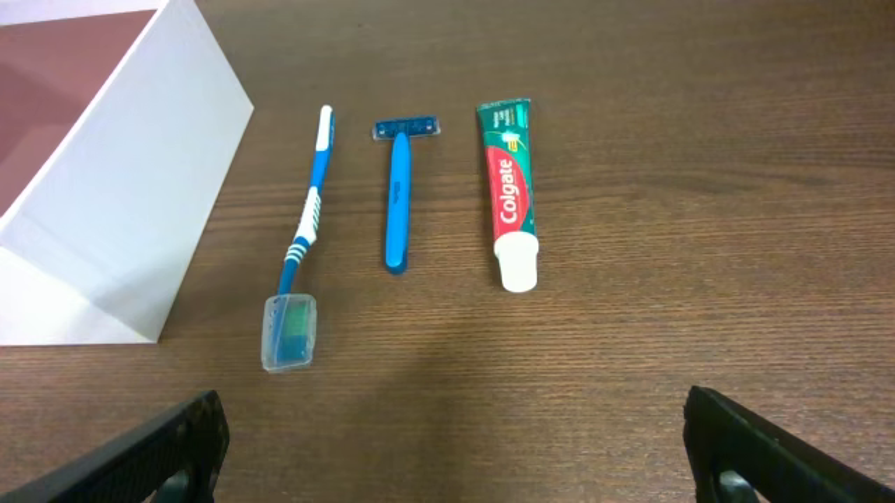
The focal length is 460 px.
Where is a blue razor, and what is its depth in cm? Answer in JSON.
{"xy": [399, 130], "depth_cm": 29.9}
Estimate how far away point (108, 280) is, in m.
0.217
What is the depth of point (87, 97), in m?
0.336
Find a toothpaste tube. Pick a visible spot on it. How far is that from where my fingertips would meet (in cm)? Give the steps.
Where the fingertips would meet: pixel (442, 416), depth ~ 9.5 cm
Toothpaste tube: pixel (501, 116), depth ~ 28.3 cm
Ahead = object depth - fingertip depth = 28.3 - 9.5 = 18.8 cm
Right of the fingertips ~ 3.6 cm
Down from the fingertips ~ -11.8 cm
Total distance = sqrt(ahead**2 + right**2 + down**2) = sqrt(18.8**2 + 3.6**2 + (-11.8)**2) = 22.5 cm
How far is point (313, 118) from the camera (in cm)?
32.7
